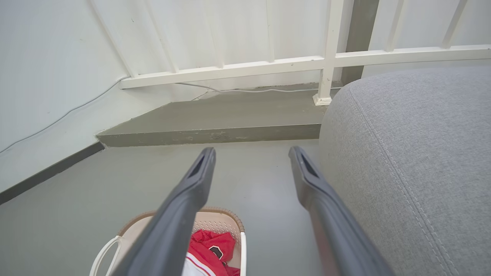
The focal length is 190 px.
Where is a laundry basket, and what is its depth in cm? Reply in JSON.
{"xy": [215, 219], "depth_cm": 42.5}
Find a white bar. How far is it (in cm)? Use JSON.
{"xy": [305, 63], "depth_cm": 65.5}
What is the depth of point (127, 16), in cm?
69.8
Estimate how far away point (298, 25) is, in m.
0.785
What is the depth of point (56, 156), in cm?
76.0
